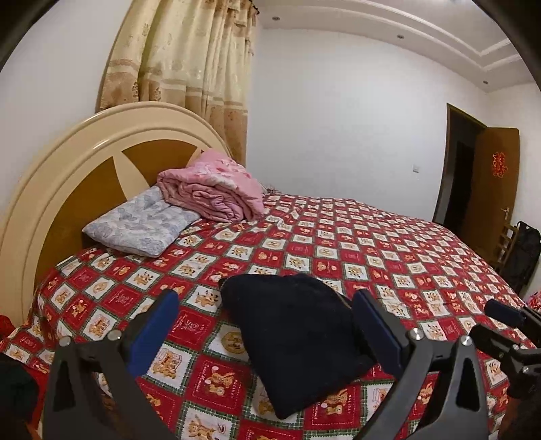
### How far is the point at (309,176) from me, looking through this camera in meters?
About 2.187 metres from the camera.

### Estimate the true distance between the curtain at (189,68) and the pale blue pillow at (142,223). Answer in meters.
0.947 metres or so.

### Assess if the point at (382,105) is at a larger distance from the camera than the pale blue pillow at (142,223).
Yes.

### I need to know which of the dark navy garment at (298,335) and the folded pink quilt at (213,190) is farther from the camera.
That would be the folded pink quilt.

